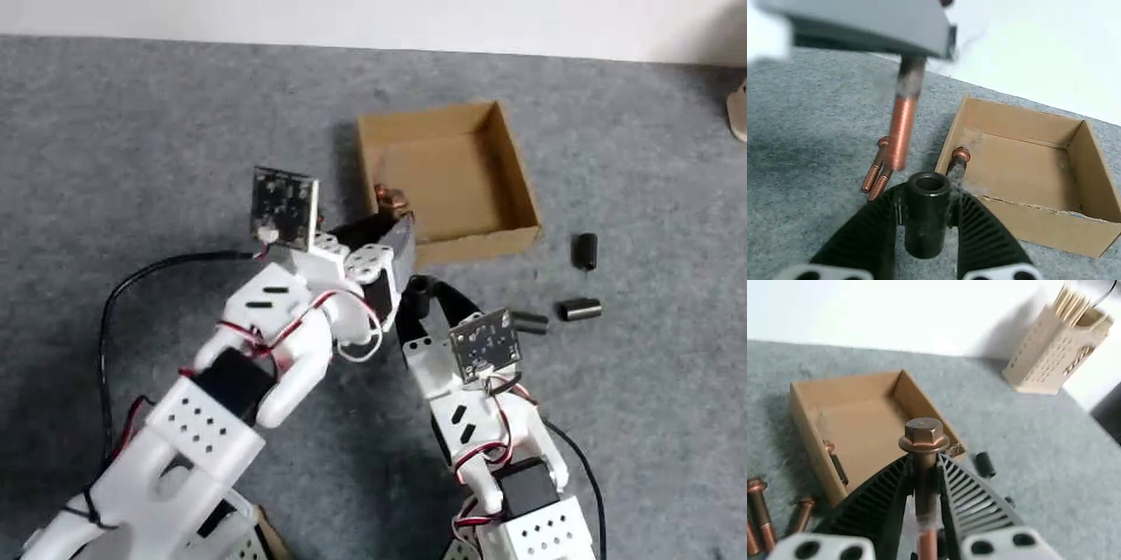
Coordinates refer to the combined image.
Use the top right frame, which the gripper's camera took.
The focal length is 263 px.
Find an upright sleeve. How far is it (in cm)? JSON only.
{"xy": [927, 216], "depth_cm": 10.8}
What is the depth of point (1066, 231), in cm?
21.3
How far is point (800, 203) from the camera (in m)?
0.240
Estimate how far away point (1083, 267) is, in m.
0.222
